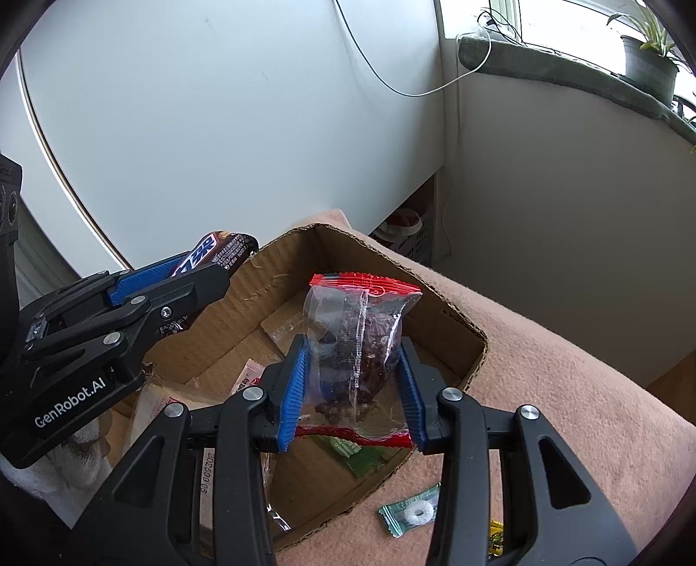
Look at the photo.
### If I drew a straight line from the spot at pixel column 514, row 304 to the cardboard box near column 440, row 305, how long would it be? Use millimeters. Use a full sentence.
distance from the spot at pixel column 514, row 304 to the cardboard box near column 440, row 305 is roughly 720 mm

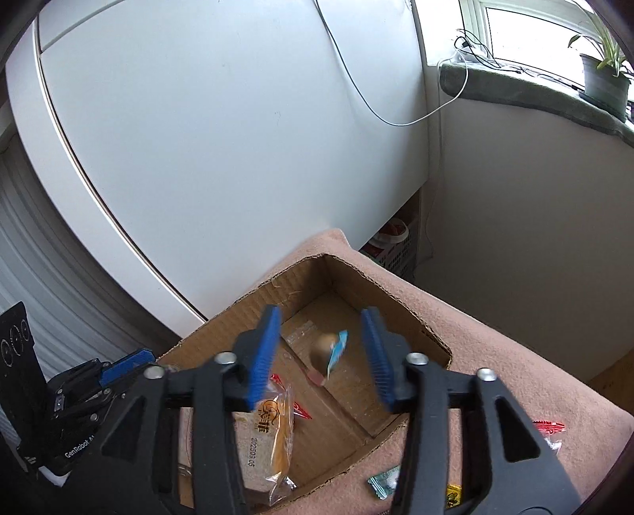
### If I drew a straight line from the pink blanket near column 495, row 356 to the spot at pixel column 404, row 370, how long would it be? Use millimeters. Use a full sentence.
distance from the pink blanket near column 495, row 356 to the spot at pixel column 404, row 370 is roughly 183 mm

